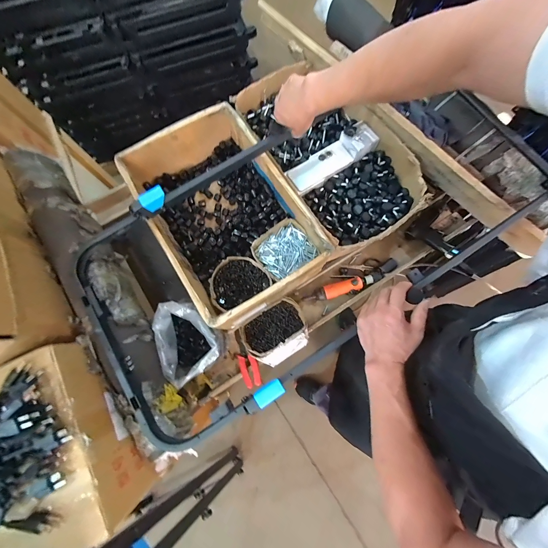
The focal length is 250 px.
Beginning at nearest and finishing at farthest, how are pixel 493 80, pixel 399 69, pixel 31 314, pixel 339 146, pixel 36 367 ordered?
pixel 493 80, pixel 399 69, pixel 36 367, pixel 31 314, pixel 339 146

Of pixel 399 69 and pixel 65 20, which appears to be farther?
pixel 65 20

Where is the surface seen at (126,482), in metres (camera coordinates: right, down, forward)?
(-0.284, 0.402, 0.489)

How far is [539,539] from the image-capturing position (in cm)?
18.7

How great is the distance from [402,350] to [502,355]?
0.626ft

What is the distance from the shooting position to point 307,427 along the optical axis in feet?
4.220

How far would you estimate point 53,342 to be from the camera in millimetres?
536

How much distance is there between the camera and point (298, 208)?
63.9 cm

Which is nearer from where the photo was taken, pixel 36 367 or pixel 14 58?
pixel 36 367

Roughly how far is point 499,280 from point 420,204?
1.513 ft

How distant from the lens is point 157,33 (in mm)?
1062

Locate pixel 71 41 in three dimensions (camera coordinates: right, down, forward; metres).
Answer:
(-0.794, -0.908, 0.995)

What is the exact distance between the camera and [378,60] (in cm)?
34.4

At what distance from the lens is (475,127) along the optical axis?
25.11 inches

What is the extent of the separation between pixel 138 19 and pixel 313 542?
2507mm

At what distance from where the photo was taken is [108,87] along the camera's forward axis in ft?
3.977

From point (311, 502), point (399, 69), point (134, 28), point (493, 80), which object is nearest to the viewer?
point (493, 80)

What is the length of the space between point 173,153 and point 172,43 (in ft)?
2.501

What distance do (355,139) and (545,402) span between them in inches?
28.56

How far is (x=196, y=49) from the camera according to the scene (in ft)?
3.764

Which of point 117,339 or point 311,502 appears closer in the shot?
point 117,339

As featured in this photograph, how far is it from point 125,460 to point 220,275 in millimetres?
440

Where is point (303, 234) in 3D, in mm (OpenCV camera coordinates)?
(83, -111, 714)
